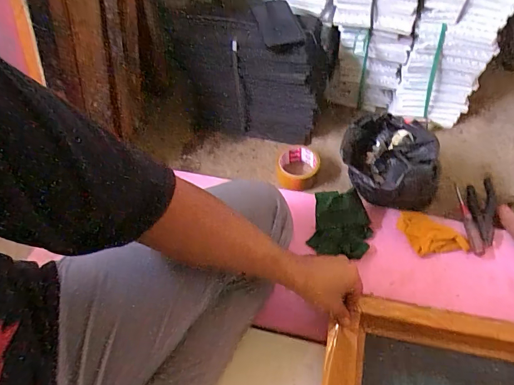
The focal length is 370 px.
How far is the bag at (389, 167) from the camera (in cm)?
71.1
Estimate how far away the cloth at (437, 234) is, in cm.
69.7
